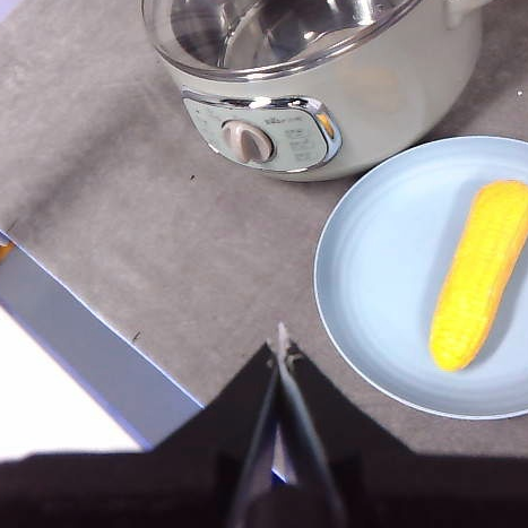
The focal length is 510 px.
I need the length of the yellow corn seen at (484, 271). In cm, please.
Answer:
around 13.1 centimeters
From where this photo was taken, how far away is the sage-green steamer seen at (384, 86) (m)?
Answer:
around 0.330 meters
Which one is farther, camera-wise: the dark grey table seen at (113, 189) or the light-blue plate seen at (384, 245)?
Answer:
the dark grey table
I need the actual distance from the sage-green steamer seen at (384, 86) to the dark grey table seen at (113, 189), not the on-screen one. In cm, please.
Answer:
around 29.6 centimeters
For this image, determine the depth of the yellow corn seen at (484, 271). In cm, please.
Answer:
around 31.3 centimeters
